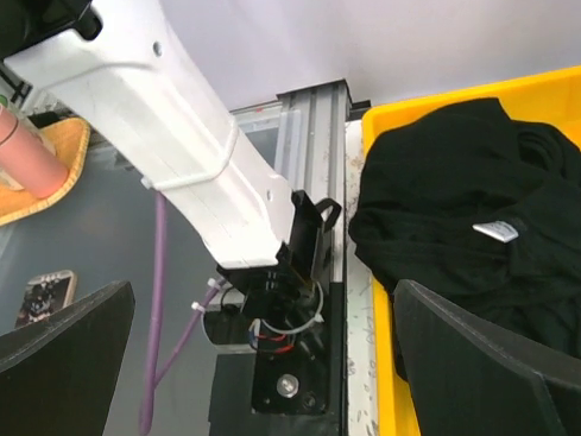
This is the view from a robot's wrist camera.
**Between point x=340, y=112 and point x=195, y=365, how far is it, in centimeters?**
~36.0 cm.

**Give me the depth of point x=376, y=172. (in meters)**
~0.378 m.

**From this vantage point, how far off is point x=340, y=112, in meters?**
~0.613 m.

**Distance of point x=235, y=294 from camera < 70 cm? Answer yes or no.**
Yes.

